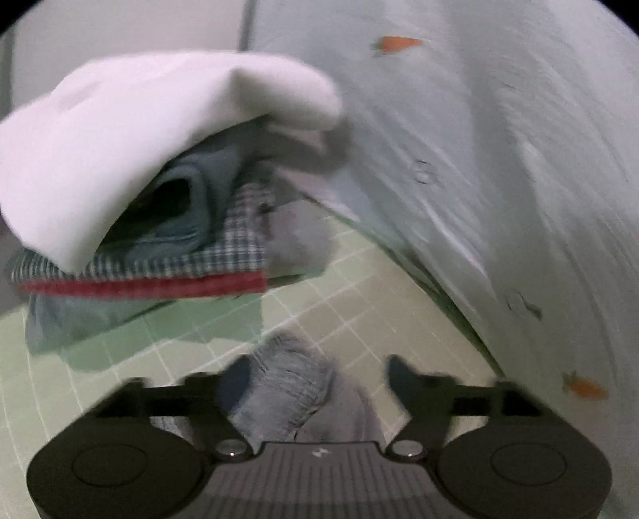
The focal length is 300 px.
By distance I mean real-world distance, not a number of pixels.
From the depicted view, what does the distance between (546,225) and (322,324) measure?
10.21 inches

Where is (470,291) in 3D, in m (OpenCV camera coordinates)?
(0.187, 0.013, 0.334)

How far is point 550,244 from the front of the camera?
0.23 meters

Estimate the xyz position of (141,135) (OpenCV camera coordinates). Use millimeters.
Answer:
(-112, -90, 143)

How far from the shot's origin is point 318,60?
359mm

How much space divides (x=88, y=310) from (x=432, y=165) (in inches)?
15.75

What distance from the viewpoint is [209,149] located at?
17.8 cm

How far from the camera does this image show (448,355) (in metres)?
0.33

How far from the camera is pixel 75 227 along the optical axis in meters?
0.13

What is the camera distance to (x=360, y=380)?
0.28 m

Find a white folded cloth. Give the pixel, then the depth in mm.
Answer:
(131,140), 140 mm

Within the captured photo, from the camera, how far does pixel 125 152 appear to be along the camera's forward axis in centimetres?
13.9

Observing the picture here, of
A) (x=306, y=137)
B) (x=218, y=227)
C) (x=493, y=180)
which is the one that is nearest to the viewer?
(x=218, y=227)

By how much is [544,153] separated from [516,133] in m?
0.04

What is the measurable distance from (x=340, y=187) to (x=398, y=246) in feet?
0.47

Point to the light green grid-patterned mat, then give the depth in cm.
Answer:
(358, 303), 34.6 cm

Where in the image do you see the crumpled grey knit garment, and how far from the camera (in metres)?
(288, 389), 0.243 metres

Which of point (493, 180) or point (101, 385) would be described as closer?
point (101, 385)

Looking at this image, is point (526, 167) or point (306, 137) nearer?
point (526, 167)

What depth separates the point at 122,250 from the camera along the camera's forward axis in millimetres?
188
